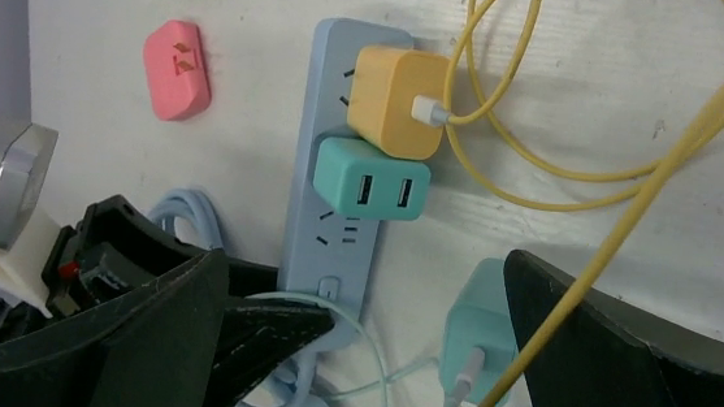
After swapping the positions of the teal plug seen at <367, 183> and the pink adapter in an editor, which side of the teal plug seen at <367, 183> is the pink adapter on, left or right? right
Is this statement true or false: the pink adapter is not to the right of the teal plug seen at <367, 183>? true
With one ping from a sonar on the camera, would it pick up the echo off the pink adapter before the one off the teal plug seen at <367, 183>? no
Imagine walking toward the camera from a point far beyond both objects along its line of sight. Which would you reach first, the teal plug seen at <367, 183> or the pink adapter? the pink adapter
